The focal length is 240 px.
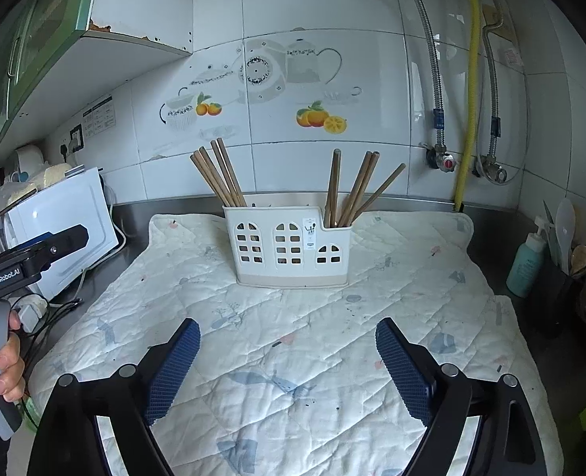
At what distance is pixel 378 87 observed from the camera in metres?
0.396

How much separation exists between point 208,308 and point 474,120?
60.4 cm

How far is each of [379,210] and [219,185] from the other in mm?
318

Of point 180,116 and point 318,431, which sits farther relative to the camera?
point 180,116

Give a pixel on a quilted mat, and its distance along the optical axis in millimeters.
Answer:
(287,334), 308 millimeters

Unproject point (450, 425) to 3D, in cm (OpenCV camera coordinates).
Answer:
(4.4, 5.0, 4.1)

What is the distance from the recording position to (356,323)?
319 millimetres

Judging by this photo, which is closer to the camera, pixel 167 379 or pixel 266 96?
pixel 167 379

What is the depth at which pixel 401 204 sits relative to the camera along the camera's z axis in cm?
46.7

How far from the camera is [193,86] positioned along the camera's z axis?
444 millimetres

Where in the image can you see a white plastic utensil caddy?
(291, 248)

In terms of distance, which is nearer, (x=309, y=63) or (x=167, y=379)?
(x=167, y=379)

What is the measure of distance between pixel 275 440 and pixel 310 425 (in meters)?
0.039

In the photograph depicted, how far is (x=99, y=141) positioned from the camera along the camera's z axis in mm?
533

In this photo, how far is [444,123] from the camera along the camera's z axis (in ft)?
1.287

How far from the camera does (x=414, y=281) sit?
1.288 ft

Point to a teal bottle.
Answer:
[525, 265]

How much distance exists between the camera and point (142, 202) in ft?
1.929

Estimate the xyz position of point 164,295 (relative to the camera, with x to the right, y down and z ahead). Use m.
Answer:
(-0.233, 0.101, 0.389)

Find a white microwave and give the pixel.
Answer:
(62, 227)

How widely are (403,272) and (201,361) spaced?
1.221 feet
